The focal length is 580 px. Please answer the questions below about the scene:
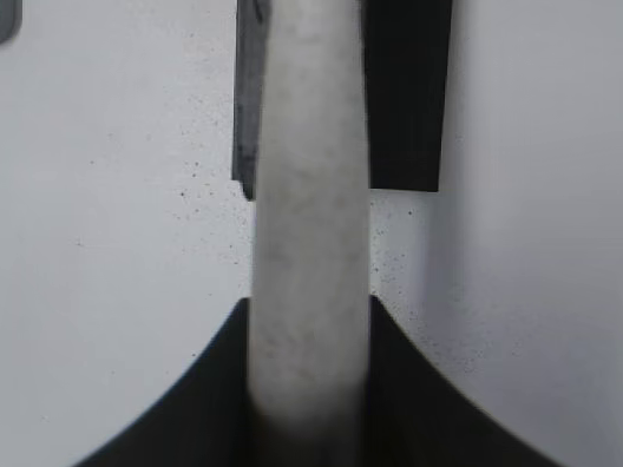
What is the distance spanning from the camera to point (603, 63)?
8.20 inches

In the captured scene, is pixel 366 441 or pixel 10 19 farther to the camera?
pixel 10 19

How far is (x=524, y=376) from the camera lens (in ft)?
0.738

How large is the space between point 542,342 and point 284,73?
6.96 inches

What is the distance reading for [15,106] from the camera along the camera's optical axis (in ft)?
0.767

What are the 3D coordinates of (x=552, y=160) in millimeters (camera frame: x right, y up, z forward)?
(89, 27, 214)

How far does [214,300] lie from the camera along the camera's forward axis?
23.4cm

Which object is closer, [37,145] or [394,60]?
[394,60]

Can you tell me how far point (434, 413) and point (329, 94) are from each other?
47 mm

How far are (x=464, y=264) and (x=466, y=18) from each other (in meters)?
0.092

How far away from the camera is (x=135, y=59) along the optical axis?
0.745ft

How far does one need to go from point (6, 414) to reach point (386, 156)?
0.192 metres

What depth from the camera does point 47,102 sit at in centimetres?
23.2

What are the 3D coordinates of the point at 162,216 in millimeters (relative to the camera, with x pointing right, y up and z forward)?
(-60, 7, 233)

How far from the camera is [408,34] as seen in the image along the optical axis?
0.211 m

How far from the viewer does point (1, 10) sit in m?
0.225

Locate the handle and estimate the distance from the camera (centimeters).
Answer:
(308, 223), 8.6 centimeters

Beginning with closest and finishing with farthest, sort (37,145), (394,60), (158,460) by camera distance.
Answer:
(158,460), (394,60), (37,145)

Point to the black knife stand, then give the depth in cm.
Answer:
(408, 67), 21.2 cm
